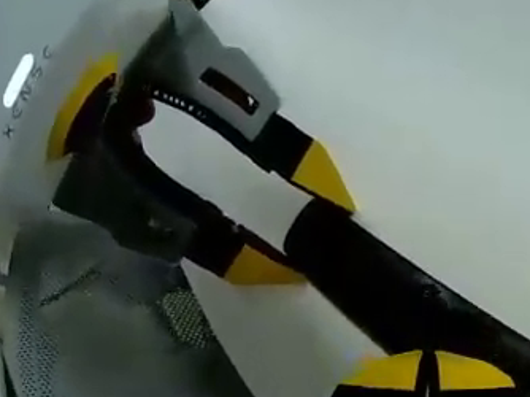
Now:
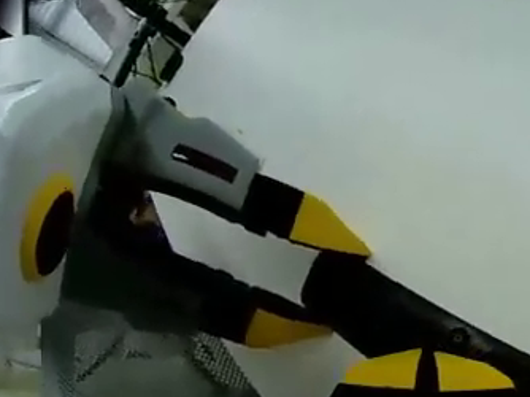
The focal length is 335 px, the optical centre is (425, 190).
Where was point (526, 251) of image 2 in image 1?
[501, 221]
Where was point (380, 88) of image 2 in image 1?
[386, 68]
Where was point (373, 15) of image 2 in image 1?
[389, 5]
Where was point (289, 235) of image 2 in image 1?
[291, 176]
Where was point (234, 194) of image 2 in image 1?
[250, 126]
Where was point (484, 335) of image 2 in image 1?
[453, 294]
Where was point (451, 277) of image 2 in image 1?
[429, 237]
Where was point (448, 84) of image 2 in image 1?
[449, 72]
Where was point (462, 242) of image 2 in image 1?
[443, 207]
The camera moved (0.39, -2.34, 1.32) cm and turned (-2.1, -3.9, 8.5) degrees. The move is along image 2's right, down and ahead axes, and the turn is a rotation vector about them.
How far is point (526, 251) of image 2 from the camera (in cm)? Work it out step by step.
In image 1: (501, 221)
Lens distortion: small
Corrected for the turn = (501, 221) rotated by (2.1, 3.9, -8.5) degrees = (528, 196)
Disparity in y = 196 - 251 = -55 px
Pixels from centre = 196 - 190 = 6 px
Depth = (focal length × move down - pixels from centre × move ahead) / disparity = (335 × (-2.34) - 6 × 1.32) / (-55) = (-783.9 - 7.92) / (-55) = -791.82 / (-55) = 14.4 cm
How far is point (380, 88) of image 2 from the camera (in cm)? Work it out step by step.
In image 1: (386, 68)
Lens distortion: too large to triangulate
Estimated depth ≈ 20.5 cm
